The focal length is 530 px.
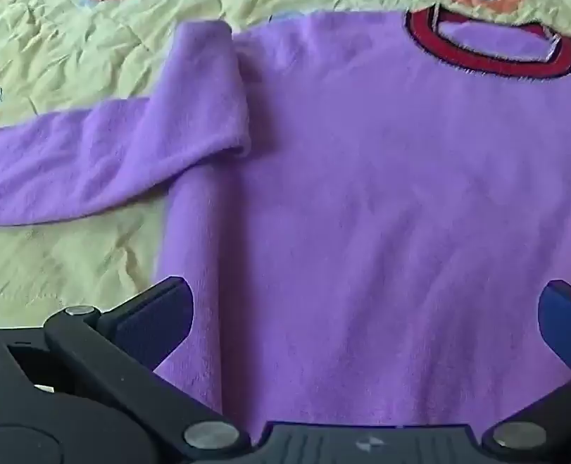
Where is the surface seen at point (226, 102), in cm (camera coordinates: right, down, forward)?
(-4.3, -8.9, 35.8)

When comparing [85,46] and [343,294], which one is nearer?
[343,294]

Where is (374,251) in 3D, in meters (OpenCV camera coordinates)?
(0.050, 0.011, 0.295)

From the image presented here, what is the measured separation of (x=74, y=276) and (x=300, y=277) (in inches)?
5.49

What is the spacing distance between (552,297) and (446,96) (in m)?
0.293

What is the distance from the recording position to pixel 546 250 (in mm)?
282

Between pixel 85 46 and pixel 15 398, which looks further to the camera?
pixel 85 46

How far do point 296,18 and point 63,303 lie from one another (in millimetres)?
339

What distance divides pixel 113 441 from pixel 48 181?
0.332 m

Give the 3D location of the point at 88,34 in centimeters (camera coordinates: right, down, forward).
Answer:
(-21.6, -20.0, 50.3)

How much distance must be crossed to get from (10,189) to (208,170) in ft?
0.517

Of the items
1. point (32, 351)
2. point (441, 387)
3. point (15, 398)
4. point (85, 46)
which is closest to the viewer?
point (15, 398)

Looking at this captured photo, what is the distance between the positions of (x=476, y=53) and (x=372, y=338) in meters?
0.295

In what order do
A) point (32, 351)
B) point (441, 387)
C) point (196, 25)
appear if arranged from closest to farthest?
1. point (32, 351)
2. point (441, 387)
3. point (196, 25)

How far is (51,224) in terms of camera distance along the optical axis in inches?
13.14

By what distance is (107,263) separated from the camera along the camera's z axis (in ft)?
1.016

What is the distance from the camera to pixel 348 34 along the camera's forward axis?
0.455 metres

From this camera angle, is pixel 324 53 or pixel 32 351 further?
pixel 324 53

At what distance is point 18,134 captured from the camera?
394mm

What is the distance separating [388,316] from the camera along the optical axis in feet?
0.875

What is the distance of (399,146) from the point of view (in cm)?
35.2

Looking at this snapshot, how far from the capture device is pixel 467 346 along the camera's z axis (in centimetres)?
25.0

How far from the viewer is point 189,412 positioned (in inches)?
2.82
